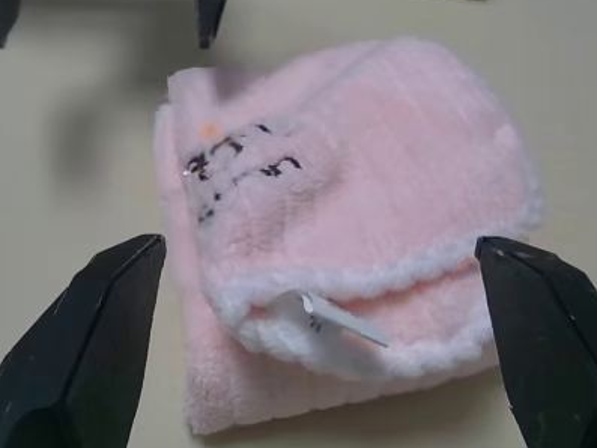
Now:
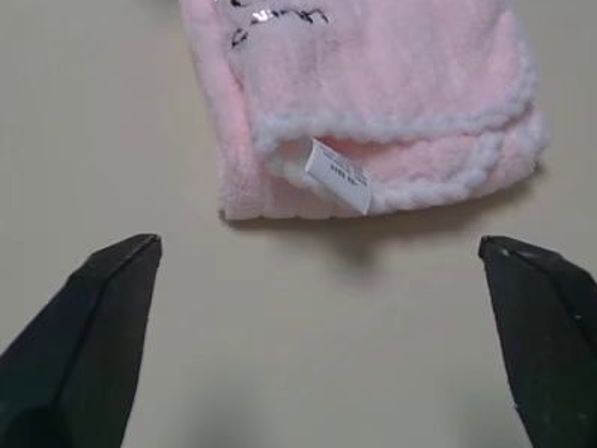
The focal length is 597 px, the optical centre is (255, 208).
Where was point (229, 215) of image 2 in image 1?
[197, 428]
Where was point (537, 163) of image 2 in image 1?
hidden
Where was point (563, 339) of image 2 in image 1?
on the gripper
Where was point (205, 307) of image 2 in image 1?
out of view
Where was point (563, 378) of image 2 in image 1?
on the gripper
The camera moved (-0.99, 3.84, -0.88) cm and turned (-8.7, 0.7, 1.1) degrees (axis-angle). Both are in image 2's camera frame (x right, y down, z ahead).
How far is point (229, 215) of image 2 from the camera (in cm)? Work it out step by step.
Match in image 1: (197, 428)
Lens distortion: small
With the camera's turn undone = (197, 428) rotated by (8.7, -0.7, -1.1) degrees = (195, 331)
Shift in y = 331 - 215 = 116 px
Pixels from centre = 331 - 208 = 123 px
Depth = (focal length · move down - pixels from centre · move ahead) / shift = (597 · 3.84 - 123 · (-0.88)) / 116 = (2292.48 - (-108.24)) / 116 = 2400.72 / 116 = 20.7 cm
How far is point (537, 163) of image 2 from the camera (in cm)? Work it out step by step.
Match in image 1: hidden, so can't triangulate
Estimated depth ≈ 23.5 cm
